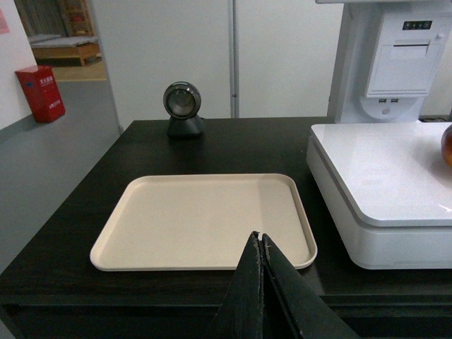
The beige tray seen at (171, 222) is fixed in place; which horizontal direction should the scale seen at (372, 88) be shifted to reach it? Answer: left
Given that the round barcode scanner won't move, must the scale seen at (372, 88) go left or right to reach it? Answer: left
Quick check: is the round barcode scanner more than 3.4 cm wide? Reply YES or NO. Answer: YES
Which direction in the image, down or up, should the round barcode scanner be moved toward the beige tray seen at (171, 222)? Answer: down
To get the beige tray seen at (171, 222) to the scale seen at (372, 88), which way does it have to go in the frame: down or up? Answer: up
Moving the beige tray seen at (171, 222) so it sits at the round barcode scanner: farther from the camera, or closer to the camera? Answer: farther
